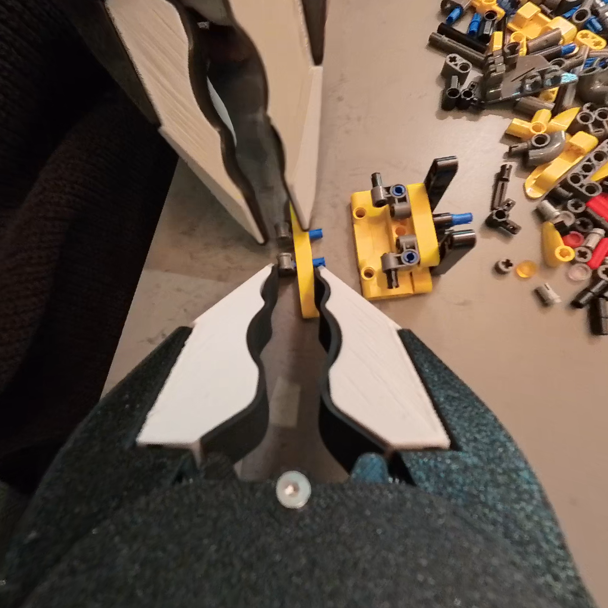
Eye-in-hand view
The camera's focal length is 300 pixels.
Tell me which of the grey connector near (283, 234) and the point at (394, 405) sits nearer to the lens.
The point at (394, 405).
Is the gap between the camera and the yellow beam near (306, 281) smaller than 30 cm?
Yes.
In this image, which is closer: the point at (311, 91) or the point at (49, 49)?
The point at (311, 91).
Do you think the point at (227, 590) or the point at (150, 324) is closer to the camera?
The point at (227, 590).
